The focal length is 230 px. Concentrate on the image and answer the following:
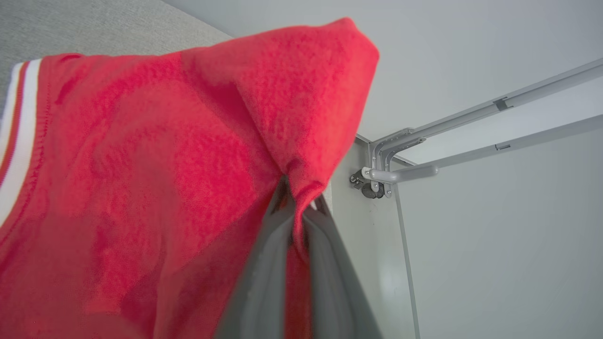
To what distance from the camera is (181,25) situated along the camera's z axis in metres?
0.22

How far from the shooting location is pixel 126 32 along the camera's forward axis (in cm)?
18.5

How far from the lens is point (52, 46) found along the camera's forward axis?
0.15m

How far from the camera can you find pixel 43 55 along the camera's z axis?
145 mm

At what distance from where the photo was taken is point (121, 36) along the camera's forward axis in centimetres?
18.1

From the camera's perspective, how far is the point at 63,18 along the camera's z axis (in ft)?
0.52

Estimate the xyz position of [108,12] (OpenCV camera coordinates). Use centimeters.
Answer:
(-15.7, -12.5, 18.1)

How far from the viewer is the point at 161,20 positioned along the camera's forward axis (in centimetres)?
21.2

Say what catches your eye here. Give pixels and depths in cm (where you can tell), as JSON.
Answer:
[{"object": "garment", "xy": [188, 165]}, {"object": "bracket", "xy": [387, 164], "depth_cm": 82.4}]

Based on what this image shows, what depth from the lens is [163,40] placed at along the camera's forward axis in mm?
205
